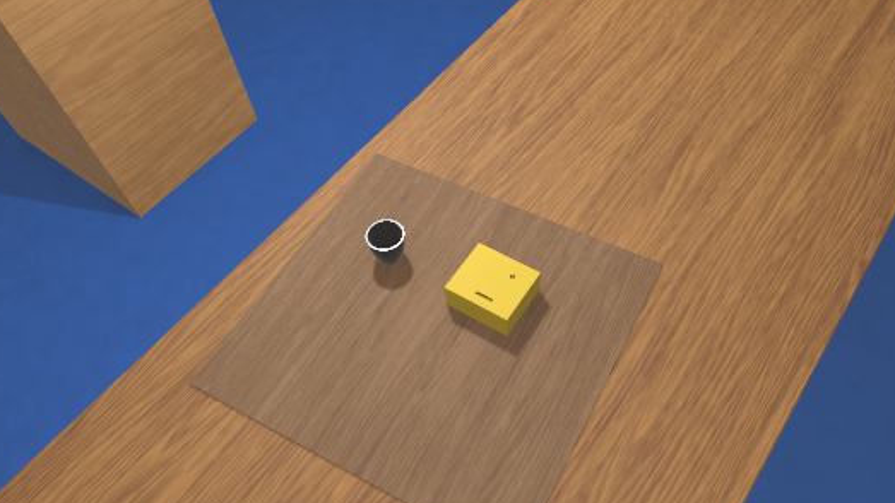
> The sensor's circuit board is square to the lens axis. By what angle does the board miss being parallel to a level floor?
36 degrees
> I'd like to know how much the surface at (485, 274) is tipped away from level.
0 degrees
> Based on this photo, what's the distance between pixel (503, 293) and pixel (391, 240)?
16.9 centimeters
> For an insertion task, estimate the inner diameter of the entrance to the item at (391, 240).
4.2 centimeters
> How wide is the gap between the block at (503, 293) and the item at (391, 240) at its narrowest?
7.5 centimeters
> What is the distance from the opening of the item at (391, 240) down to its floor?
3.8 centimeters
